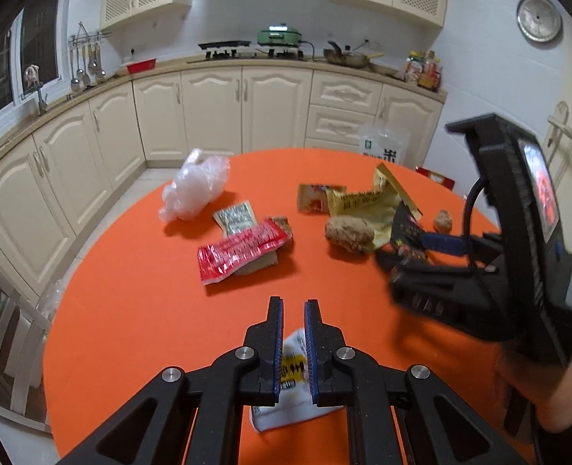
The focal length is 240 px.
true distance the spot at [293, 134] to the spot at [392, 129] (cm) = 66
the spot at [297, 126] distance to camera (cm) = 154
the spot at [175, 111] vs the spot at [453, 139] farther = spot at [175, 111]
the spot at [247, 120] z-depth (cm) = 156
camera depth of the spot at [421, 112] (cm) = 129
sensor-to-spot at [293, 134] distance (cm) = 158
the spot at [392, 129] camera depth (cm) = 141
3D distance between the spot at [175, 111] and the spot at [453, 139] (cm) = 184
